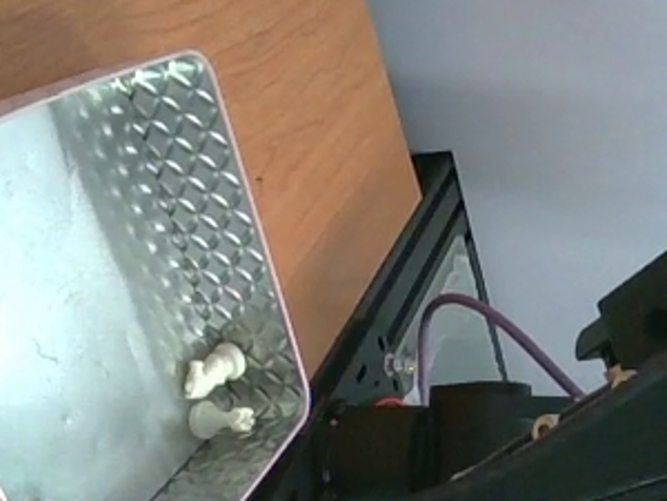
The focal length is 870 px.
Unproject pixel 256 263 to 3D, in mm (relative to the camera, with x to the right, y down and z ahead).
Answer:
(-34, 7, 387)

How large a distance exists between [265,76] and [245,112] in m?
0.032

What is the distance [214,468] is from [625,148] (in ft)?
1.450

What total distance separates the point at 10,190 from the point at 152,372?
0.101 m

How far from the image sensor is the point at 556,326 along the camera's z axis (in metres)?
0.782

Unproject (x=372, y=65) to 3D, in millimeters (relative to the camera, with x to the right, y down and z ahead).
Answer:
(27, -124, 616)

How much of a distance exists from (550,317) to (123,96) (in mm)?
510

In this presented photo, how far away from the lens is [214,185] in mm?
380

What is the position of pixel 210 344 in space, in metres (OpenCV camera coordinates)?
(-0.058, 0.045, 0.411)

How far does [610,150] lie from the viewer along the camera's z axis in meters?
0.683

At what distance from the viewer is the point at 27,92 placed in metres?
0.332

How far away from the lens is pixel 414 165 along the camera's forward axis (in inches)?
28.57

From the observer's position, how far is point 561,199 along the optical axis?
719 millimetres

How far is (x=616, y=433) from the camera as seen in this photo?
0.105 m

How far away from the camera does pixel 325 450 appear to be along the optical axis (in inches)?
18.86

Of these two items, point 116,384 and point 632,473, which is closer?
point 632,473

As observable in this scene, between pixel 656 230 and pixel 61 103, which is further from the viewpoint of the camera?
pixel 656 230

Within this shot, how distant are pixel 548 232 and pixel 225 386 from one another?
1.330 feet

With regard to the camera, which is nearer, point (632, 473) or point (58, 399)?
point (632, 473)

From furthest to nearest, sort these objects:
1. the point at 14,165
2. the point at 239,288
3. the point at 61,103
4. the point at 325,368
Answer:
the point at 325,368, the point at 239,288, the point at 61,103, the point at 14,165

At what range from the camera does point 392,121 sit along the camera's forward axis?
0.641 m

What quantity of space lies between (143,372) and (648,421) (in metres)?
0.298

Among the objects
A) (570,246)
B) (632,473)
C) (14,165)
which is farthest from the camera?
(570,246)
